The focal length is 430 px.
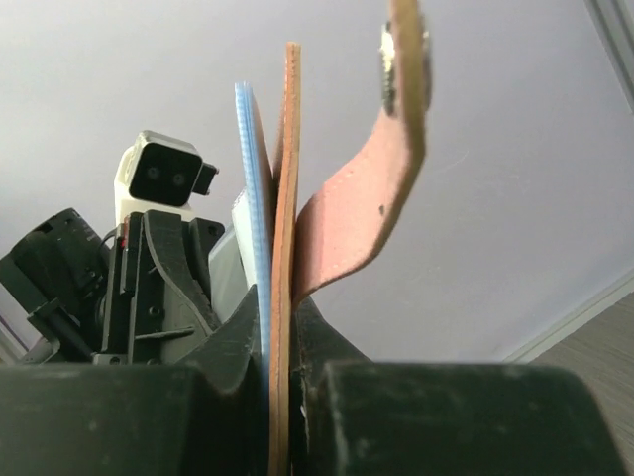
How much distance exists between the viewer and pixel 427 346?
737 millimetres

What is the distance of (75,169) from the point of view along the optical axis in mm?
582

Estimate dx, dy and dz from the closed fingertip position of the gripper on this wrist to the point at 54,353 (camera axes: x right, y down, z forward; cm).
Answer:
(-17.5, 6.3, 14.4)

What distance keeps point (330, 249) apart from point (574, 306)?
32.47 inches

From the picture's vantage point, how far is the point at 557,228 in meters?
0.745

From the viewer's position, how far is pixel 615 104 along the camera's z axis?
72.6 centimetres

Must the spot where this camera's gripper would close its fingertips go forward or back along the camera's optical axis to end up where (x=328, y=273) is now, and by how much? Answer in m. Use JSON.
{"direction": "back", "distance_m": 0.061}

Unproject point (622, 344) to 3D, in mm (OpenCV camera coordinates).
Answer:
(408, 143, 600)

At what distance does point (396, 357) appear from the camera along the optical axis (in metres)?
0.730

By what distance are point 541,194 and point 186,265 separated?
2.182 feet

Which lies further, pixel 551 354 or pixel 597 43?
pixel 597 43

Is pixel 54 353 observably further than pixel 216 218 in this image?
No

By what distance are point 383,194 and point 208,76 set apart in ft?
1.952

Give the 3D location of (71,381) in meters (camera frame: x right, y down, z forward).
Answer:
(-0.019, 0.011, 0.032)

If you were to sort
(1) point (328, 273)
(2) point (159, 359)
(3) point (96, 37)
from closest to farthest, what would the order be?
1. (1) point (328, 273)
2. (2) point (159, 359)
3. (3) point (96, 37)

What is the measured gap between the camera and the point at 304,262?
97mm

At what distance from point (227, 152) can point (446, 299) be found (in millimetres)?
428

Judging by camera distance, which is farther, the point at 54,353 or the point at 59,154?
the point at 59,154

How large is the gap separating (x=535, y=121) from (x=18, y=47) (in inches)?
30.12

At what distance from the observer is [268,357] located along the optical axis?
0.087 meters

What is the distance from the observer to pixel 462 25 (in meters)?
0.659

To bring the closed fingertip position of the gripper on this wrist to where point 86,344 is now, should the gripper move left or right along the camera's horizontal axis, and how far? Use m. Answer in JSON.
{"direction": "left", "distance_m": 0.155}

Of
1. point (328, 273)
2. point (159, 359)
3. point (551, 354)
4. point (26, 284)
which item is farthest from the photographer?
point (551, 354)

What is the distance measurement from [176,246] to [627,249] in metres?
0.813

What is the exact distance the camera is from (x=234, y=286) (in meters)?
0.209

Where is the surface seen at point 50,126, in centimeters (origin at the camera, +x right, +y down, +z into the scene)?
(-37.1, -15.5, 56.6)

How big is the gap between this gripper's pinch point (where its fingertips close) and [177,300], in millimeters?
100
